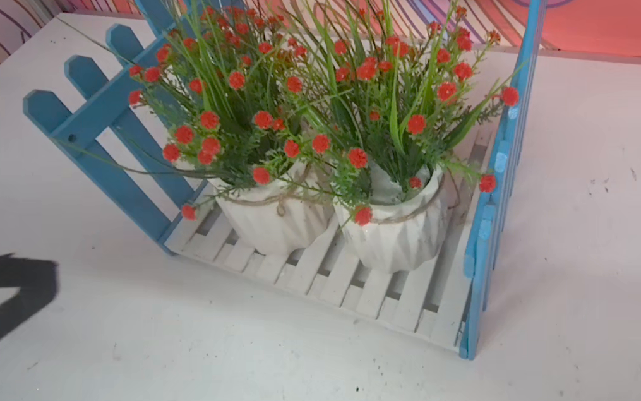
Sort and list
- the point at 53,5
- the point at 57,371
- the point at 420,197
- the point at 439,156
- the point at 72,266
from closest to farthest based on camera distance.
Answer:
1. the point at 439,156
2. the point at 420,197
3. the point at 57,371
4. the point at 72,266
5. the point at 53,5

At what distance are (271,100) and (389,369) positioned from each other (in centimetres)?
20.4

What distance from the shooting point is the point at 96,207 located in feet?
1.610

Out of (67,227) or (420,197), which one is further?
(67,227)

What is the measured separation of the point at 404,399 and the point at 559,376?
0.383 ft

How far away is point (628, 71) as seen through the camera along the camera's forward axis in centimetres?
44.1

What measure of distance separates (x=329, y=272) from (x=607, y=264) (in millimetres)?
240

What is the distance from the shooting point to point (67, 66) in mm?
349

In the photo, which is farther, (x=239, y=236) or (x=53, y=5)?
(x=53, y=5)

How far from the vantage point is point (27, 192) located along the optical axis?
52.6 centimetres

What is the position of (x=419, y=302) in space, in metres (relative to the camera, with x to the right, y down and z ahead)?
(0.081, 0.076, 0.334)

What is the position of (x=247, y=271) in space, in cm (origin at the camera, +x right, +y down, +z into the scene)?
(-5.9, 5.8, 39.9)

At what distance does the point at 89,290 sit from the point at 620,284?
0.461 m

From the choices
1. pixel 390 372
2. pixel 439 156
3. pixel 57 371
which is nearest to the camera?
pixel 439 156

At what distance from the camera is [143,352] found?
383mm

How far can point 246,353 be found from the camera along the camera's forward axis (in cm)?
36.0

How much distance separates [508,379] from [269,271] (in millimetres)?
214

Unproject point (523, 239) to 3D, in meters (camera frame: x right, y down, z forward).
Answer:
(0.183, 0.033, 0.354)

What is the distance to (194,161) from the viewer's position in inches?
12.99

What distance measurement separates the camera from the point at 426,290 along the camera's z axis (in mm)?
338

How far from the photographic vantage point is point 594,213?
1.148 feet
